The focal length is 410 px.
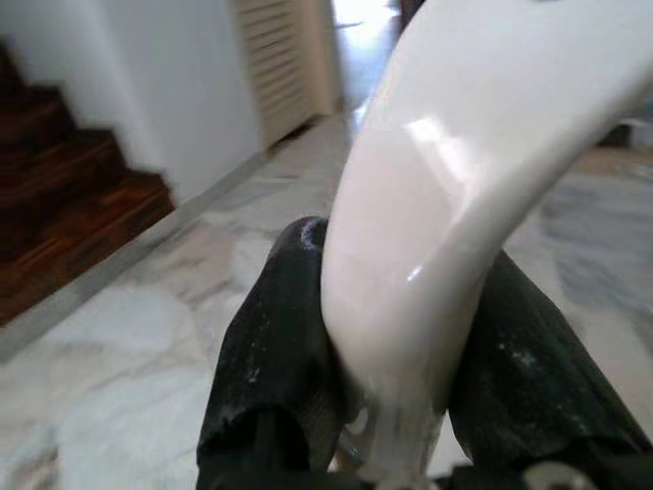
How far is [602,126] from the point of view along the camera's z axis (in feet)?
0.214

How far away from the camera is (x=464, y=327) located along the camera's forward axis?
6.1 cm

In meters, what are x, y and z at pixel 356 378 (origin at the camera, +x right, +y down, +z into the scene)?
(0.004, 0.021, 0.062)

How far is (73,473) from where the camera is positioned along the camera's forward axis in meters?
0.861

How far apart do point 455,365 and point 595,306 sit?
109.6 centimetres

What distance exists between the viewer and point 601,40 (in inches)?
2.42

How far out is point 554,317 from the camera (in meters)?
0.065

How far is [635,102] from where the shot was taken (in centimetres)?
6.5

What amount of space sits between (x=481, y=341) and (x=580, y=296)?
3.634 feet

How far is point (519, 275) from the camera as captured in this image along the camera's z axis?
2.79 inches

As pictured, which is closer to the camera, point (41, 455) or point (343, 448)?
point (343, 448)

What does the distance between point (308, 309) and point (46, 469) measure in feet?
3.660

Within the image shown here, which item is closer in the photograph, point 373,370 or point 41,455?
point 373,370

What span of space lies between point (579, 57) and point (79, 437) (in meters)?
1.141

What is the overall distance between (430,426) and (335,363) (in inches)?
0.83

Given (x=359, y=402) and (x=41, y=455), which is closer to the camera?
(x=359, y=402)

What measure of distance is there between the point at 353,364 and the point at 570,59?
5.6cm

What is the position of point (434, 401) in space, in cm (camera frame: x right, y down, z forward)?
(1.7, 2.6, 6.5)

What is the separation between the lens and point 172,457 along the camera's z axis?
854mm

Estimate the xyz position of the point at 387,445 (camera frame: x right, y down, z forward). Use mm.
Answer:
(10, 33, 67)

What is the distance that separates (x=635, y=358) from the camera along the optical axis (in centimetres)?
85.2
